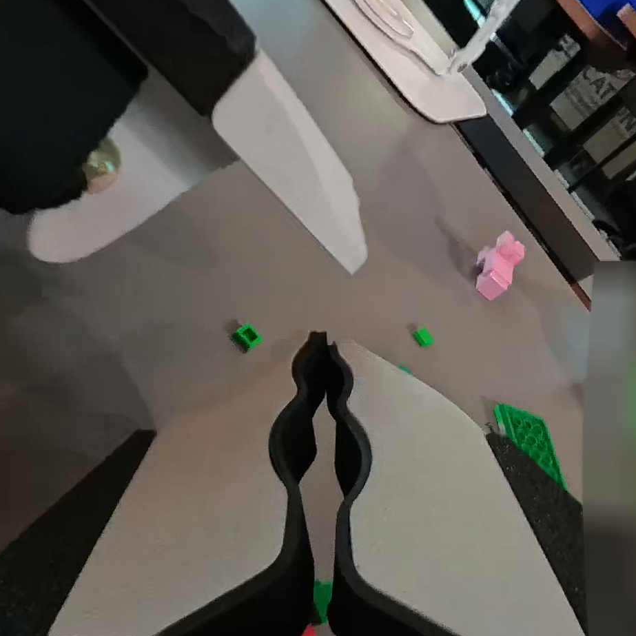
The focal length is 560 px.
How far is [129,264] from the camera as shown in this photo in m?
0.187

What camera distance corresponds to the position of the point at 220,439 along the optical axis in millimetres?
91

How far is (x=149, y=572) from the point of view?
0.067m

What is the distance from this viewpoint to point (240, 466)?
85 millimetres

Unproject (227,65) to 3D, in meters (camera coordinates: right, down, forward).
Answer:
(-0.015, -0.041, 0.099)

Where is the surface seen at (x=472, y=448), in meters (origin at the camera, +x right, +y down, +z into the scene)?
(0.026, 0.022, 0.089)

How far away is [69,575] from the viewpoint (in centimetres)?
6.7

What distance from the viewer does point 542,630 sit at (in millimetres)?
60

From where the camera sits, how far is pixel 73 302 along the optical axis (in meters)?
0.165

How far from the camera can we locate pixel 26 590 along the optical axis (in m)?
0.065

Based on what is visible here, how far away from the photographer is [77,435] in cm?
14.2
